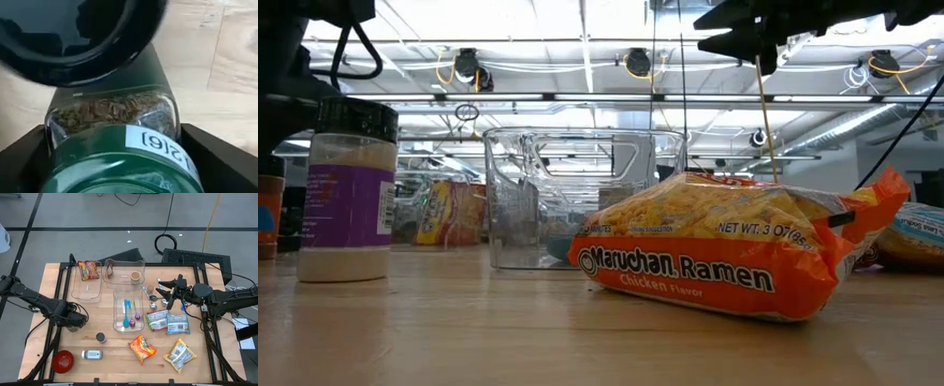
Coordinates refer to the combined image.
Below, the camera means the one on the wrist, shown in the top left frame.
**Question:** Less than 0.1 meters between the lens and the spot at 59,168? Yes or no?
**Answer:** yes

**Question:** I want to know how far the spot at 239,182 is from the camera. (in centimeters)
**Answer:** Somewhere near 7.2 centimeters.

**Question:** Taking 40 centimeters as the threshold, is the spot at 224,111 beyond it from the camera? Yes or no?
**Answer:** no

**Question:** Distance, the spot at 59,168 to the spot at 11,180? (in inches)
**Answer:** Around 0.4 inches, point to point.

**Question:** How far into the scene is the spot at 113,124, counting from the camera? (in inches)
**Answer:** Roughly 3.2 inches.

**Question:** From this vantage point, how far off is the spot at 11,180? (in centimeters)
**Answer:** 6.4 centimeters, roughly.

